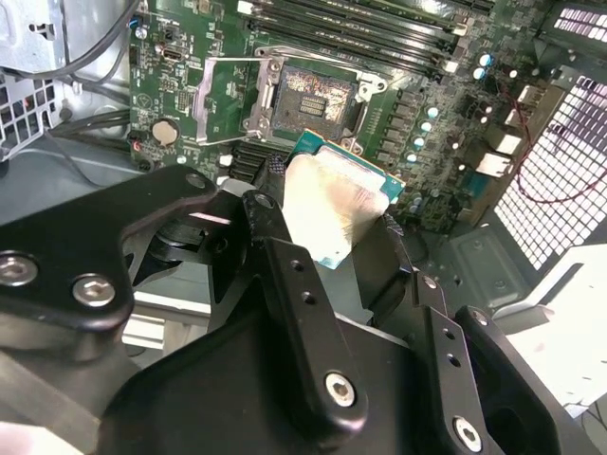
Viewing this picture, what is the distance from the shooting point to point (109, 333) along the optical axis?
0.060 m

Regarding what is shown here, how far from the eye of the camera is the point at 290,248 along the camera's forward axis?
0.299ft

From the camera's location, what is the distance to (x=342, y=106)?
29.6cm

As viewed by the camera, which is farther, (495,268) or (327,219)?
(495,268)

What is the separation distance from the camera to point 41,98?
28.7 cm

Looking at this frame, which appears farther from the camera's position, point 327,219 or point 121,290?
point 327,219

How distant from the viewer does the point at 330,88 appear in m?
0.288

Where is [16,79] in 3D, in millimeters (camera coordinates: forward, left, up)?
(257, 197, 101)

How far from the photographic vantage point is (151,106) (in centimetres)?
30.2

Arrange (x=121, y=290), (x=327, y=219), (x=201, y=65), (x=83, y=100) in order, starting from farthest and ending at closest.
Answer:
(x=83, y=100)
(x=201, y=65)
(x=327, y=219)
(x=121, y=290)

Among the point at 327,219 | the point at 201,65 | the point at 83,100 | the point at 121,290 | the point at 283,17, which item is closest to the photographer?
the point at 121,290

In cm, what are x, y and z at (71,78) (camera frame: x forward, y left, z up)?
(30.0, 18.5, 11.9)

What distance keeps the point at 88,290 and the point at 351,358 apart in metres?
0.047

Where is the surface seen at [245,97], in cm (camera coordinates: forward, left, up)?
(29.6, 4.4, 10.1)

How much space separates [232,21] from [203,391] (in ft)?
0.883

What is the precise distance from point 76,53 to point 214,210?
27.3 cm

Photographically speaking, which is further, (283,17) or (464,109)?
(464,109)

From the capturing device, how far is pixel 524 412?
0.086 metres

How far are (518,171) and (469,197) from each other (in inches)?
2.17

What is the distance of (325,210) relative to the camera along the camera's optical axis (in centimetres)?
14.2

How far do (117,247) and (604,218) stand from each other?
0.800 feet

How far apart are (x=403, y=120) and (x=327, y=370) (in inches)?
10.59

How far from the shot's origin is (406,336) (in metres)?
0.095
